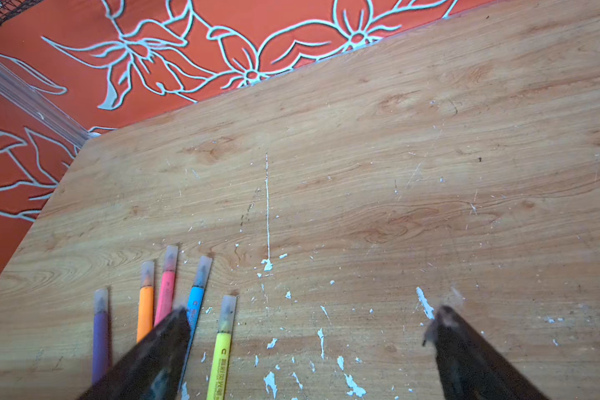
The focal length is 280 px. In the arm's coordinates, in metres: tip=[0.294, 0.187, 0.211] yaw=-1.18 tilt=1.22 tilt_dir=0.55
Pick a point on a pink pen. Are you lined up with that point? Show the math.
Pink pen: at (171, 257)
Where the gripper would land if lowered vertically: (402, 379)
Error right in the picture: about -0.272 m
Error up in the picture: about 0.136 m
Picture right, in the arm's axes = (cos(yaw), sin(yaw)) = (cos(-1.18), sin(-1.18)) = (0.381, -0.925)
Picture up, in the arm's axes = (-sin(yaw), cos(yaw)) = (0.925, 0.381)
Move = error right * picture right + error up * picture up = -0.272 * (0.381, -0.925) + 0.136 * (0.925, 0.381) = (0.022, 0.303) m
New position = tip + move = (0.294, 0.187) + (0.022, 0.303) = (0.316, 0.490) m
Distance to move = sqrt(0.022^2 + 0.303^2) = 0.304 m
Lined up (within 0.02 m)? 0.304 >= 0.02, so no
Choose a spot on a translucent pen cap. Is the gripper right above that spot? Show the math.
Translucent pen cap: at (229, 300)
Where the gripper would land if lowered vertically: (402, 379)
Error right in the picture: about -0.173 m
Error up in the picture: about 0.074 m
Picture right, in the arm's axes = (cos(yaw), sin(yaw)) = (cos(-1.18), sin(-1.18)) = (0.381, -0.925)
Picture up, in the arm's axes = (-sin(yaw), cos(yaw)) = (0.925, 0.381)
Move = error right * picture right + error up * picture up = -0.173 * (0.381, -0.925) + 0.074 * (0.925, 0.381) = (0.003, 0.188) m
New position = tip + move = (0.294, 0.187) + (0.003, 0.188) = (0.297, 0.375) m
Distance to move = sqrt(0.003^2 + 0.188^2) = 0.188 m
Lined up (within 0.02 m)? 0.188 >= 0.02, so no
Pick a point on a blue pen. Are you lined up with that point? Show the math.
Blue pen: at (199, 286)
Where the gripper would land if lowered vertically: (402, 379)
Error right in the picture: about -0.218 m
Error up in the picture: about 0.094 m
Picture right, in the arm's axes = (cos(yaw), sin(yaw)) = (cos(-1.18), sin(-1.18)) = (0.381, -0.925)
Picture up, in the arm's axes = (-sin(yaw), cos(yaw)) = (0.925, 0.381)
Move = error right * picture right + error up * picture up = -0.218 * (0.381, -0.925) + 0.094 * (0.925, 0.381) = (0.004, 0.237) m
New position = tip + move = (0.294, 0.187) + (0.004, 0.237) = (0.298, 0.424) m
Distance to move = sqrt(0.004^2 + 0.237^2) = 0.237 m
Lined up (within 0.02 m)? 0.237 >= 0.02, so no
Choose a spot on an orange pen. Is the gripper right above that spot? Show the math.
Orange pen: at (149, 267)
Where the gripper would land if lowered vertically: (402, 379)
Error right in the picture: about -0.306 m
Error up in the picture: about 0.127 m
Picture right, in the arm's axes = (cos(yaw), sin(yaw)) = (cos(-1.18), sin(-1.18)) = (0.381, -0.925)
Picture up, in the arm's axes = (-sin(yaw), cos(yaw)) = (0.925, 0.381)
Move = error right * picture right + error up * picture up = -0.306 * (0.381, -0.925) + 0.127 * (0.925, 0.381) = (0.001, 0.331) m
New position = tip + move = (0.294, 0.187) + (0.001, 0.331) = (0.295, 0.518) m
Distance to move = sqrt(0.001^2 + 0.331^2) = 0.331 m
Lined up (within 0.02 m)? 0.331 >= 0.02, so no
